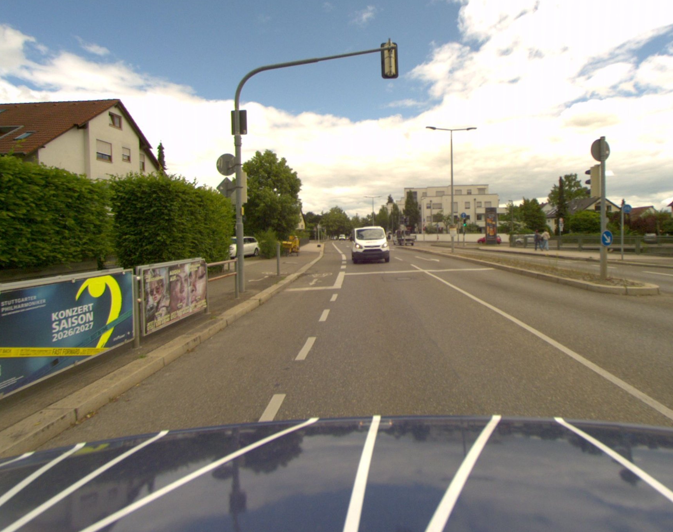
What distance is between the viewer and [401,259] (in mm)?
22082

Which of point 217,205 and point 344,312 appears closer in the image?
point 344,312

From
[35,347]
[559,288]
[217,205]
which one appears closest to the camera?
[35,347]

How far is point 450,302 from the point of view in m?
8.14

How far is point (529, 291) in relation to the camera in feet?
30.2

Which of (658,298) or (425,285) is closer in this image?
(658,298)

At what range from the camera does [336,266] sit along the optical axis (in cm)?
1915

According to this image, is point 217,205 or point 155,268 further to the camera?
point 217,205

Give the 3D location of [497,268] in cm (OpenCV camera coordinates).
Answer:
(672, 9, 1399)

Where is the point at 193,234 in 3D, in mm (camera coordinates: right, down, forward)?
(-4169, -976, 11134)

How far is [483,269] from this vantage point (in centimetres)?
1482

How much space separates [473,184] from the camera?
244 feet

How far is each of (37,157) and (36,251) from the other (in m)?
21.4

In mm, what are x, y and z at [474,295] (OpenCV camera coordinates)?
(3637, 762, 8944)

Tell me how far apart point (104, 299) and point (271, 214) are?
74.4 feet

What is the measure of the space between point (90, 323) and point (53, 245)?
3.25 metres

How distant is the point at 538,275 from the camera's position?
11030 millimetres

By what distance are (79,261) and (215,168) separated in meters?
3.73

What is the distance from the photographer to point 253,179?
2924cm

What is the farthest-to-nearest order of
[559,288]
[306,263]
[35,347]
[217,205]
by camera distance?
1. [306,263]
2. [217,205]
3. [559,288]
4. [35,347]

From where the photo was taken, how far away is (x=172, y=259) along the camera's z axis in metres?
10.8

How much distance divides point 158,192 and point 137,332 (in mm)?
5564

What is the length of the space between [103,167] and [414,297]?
26.3 m
